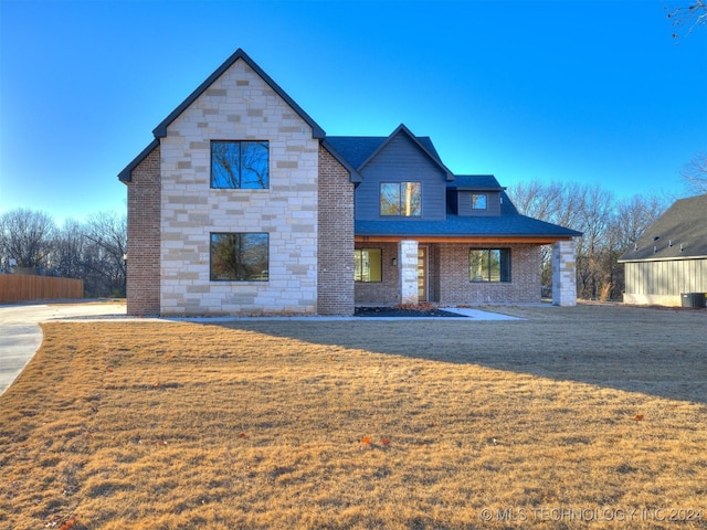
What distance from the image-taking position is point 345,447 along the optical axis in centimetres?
352

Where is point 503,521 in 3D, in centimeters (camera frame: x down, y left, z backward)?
(153, -89, -253)

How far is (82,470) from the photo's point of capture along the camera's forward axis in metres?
3.16

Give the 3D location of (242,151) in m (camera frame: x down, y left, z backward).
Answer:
(-3.64, 3.57, -13.62)

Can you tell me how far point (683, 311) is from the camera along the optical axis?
56.8ft

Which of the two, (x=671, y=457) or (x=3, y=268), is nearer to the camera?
(x=671, y=457)

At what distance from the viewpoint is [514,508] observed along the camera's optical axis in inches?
105

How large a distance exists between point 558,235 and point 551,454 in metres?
15.3

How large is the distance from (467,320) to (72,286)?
39.2 meters

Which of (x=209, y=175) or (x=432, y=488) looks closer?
(x=432, y=488)

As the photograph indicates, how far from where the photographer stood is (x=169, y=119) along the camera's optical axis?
1325 cm

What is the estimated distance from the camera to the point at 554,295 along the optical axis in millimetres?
18234

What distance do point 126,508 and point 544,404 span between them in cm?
402

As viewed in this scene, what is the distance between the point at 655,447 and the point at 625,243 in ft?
132

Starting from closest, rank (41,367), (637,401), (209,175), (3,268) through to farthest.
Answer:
(637,401) < (41,367) < (209,175) < (3,268)

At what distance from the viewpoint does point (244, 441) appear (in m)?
3.65

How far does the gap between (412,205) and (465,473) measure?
16027 millimetres

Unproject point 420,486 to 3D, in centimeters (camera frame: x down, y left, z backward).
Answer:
(152, -46, -291)

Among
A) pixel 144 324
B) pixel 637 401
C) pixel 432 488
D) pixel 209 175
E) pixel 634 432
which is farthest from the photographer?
pixel 209 175

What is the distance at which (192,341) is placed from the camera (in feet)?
28.0

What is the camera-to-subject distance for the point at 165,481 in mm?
2963

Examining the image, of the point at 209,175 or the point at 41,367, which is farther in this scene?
the point at 209,175

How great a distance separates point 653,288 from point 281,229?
2215 centimetres
